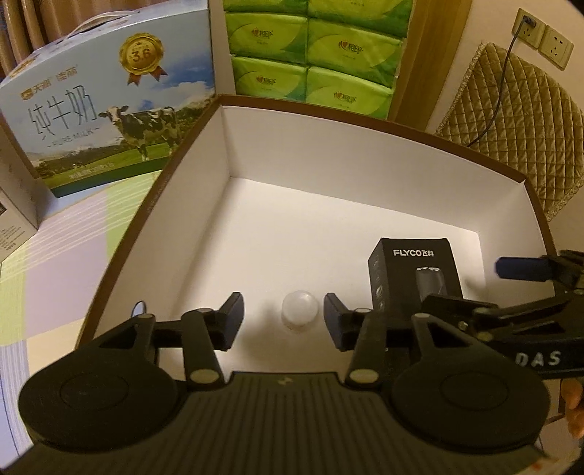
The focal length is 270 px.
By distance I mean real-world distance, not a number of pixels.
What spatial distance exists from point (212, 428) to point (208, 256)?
0.785 ft

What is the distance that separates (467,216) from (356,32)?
275mm

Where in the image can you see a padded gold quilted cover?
(526, 121)

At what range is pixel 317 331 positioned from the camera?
237 mm

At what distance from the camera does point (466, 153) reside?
8.61 inches

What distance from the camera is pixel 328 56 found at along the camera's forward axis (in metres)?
0.324

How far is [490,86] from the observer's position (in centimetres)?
47.2

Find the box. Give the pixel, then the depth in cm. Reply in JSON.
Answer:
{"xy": [328, 145], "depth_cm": 25.9}

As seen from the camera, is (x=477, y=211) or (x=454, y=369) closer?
(x=454, y=369)

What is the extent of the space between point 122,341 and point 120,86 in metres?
0.268

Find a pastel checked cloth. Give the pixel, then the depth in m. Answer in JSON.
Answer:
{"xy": [61, 255], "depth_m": 0.257}

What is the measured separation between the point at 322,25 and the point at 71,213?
0.425 metres

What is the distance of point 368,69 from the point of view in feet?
1.039

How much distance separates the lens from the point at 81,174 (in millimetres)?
289

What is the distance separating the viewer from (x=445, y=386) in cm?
5.0

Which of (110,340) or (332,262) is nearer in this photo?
(110,340)

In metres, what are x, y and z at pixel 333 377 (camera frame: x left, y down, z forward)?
(-0.012, 0.036, 0.061)

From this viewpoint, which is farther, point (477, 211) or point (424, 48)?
point (424, 48)

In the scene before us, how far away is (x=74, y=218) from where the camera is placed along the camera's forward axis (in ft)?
0.939

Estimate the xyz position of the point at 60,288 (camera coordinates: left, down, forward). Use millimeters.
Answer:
(267, 65, 235)
